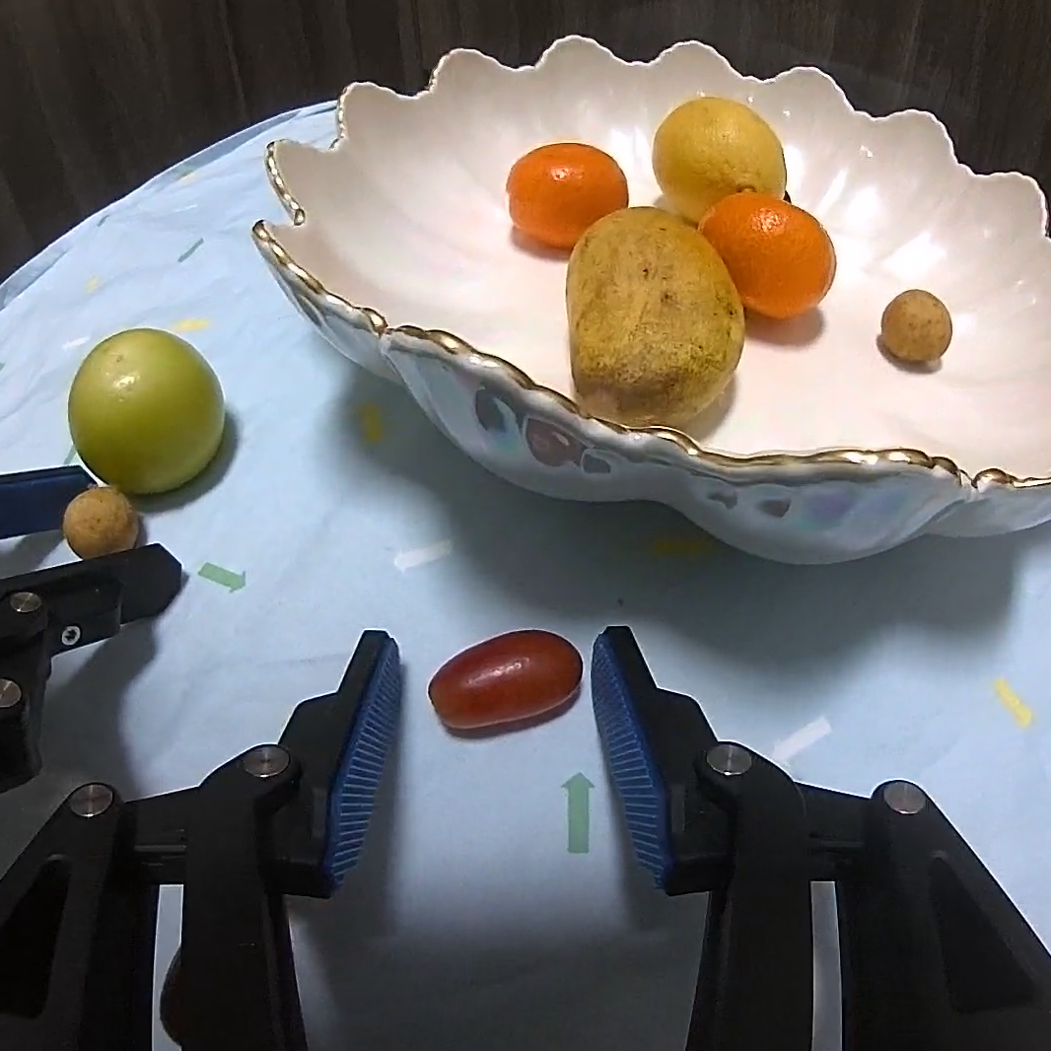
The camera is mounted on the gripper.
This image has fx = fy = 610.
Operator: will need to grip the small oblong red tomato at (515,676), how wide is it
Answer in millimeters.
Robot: ~17mm.
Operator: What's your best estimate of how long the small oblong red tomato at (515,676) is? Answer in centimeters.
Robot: ~3.1cm.
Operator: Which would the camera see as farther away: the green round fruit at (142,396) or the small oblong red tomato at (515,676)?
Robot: The green round fruit.
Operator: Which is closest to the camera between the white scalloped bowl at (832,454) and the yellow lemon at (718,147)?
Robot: The white scalloped bowl.
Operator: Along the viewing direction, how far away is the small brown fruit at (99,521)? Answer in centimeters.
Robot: ~13.5cm.
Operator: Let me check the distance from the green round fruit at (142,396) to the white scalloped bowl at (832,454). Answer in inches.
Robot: ~6.0in.
